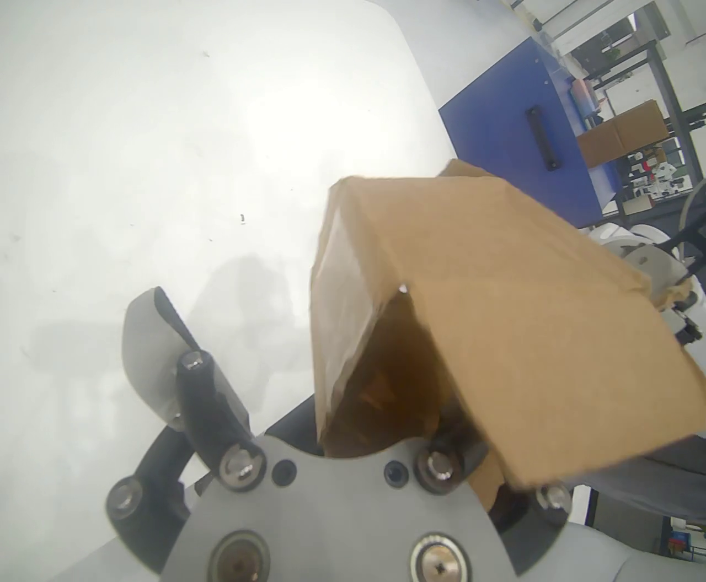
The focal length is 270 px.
**Question:** What's the camera depth reading for point (165, 413)?
**Answer:** 0.080 m.

**Question:** Depth of point (177, 436) from the viewer?
**Answer:** 0.083 m.

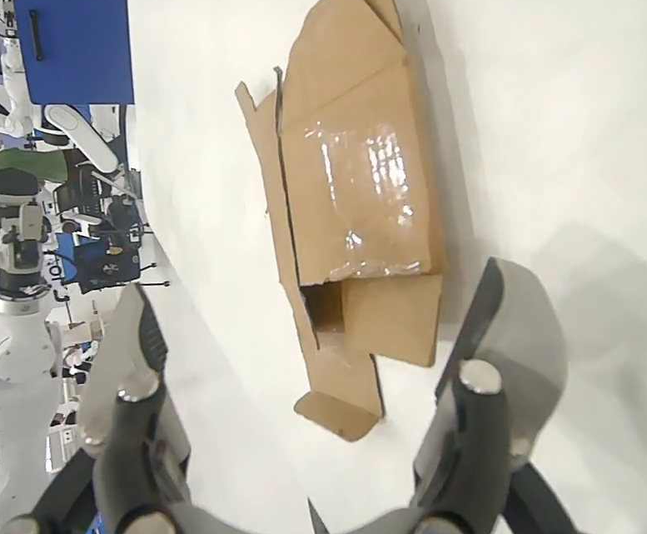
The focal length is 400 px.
**Question:** What's the camera depth reading for point (43, 44)?
**Answer:** 1.138 m.

**Question:** Depth of the tabletop near (576, 20) from the viewer?
**Answer:** 0.119 m.

